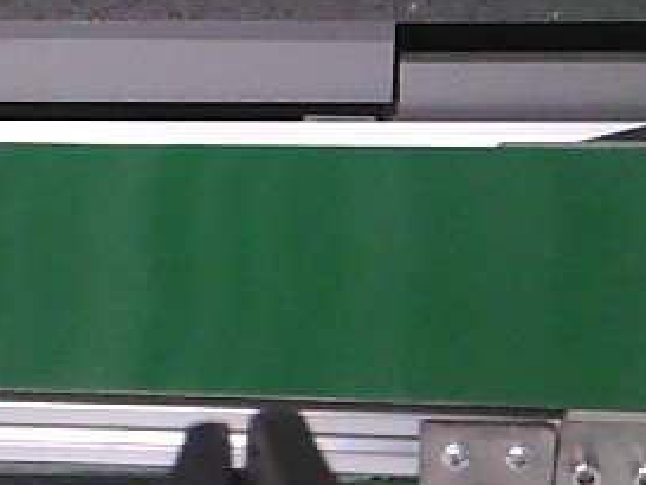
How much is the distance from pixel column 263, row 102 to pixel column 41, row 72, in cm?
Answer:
12.0 cm
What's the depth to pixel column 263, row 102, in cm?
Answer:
61.7 cm
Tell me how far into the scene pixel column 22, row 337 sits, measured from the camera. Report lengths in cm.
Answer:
32.4 cm
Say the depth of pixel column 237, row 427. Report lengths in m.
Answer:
0.299 m
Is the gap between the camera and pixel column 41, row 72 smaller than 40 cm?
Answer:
no
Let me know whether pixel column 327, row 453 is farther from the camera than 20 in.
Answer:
no
